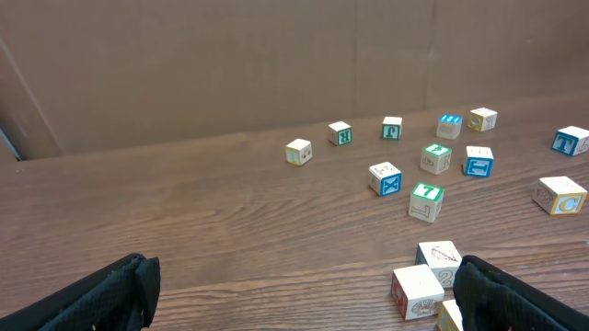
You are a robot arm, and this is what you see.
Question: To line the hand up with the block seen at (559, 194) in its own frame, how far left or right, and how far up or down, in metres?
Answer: right 0.280 m, down 0.093 m

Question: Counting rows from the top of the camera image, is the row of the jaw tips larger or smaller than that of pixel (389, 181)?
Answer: larger

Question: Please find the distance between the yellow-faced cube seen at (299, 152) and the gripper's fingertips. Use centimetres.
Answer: around 37.2 cm

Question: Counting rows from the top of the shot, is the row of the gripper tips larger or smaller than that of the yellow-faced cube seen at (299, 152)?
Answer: larger

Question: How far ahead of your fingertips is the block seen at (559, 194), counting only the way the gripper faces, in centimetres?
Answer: around 19.9 cm

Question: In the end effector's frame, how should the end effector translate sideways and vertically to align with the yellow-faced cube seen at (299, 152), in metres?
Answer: right 0.006 m, down 0.112 m

